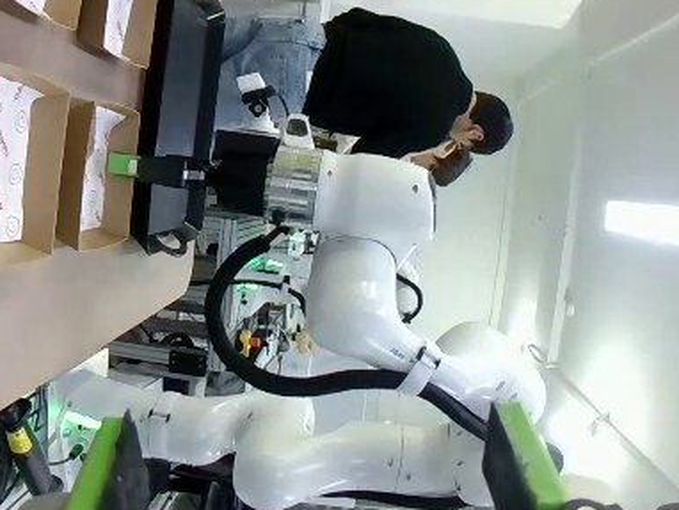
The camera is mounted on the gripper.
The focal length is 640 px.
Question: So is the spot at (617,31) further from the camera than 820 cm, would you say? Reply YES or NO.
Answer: NO.

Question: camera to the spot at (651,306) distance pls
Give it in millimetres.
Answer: 3109

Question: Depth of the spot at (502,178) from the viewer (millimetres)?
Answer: 5185

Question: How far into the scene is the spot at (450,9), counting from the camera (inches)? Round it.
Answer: 185

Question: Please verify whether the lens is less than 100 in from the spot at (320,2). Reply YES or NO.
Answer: NO.

